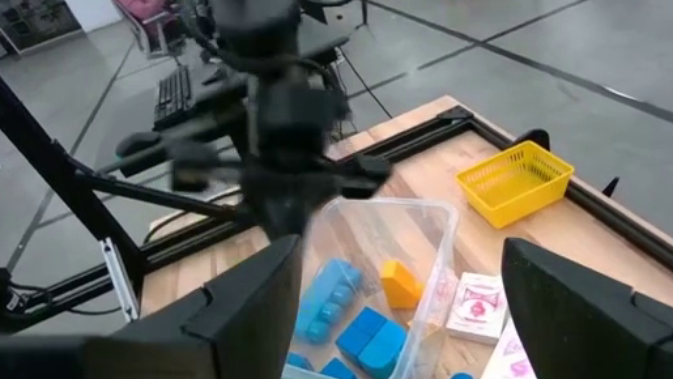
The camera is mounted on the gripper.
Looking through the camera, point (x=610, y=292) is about 0.072 m away.
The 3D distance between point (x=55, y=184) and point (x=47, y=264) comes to 2.395 m.
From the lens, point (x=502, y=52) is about 3.131 m away.
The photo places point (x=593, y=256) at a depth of 0.560 m.
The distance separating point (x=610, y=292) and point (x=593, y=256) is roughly 0.581 m.
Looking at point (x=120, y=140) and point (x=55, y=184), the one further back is point (x=120, y=140).
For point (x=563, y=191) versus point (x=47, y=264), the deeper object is point (x=47, y=264).
